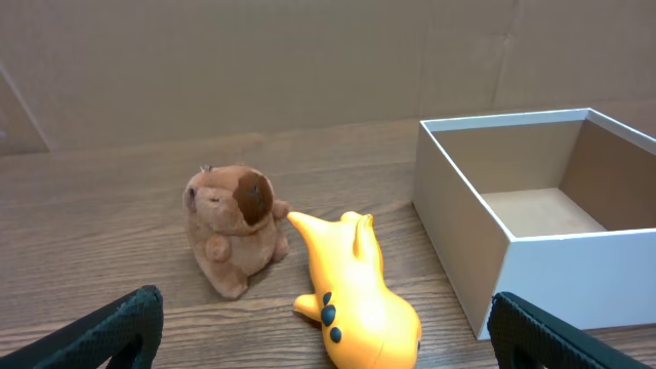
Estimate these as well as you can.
Which way and how far, horizontally and vertically, to line the fingers up with the yellow toy at pixel (370, 319)? Reply in plain English.
Answer:
To point right at the yellow toy at pixel (370, 319), I need to shift 2.6cm right and 8.8cm down.
Check: the brown plush toy at pixel (236, 211) lies to the left of the end effector? True or false?
Answer:
True
How far forward until the jaws are level with the yellow toy at pixel (370, 319)? Reply in plain English.
Answer:
Only counting the approach direction, the yellow toy at pixel (370, 319) is forward of the fingertip plane by 7.4cm.
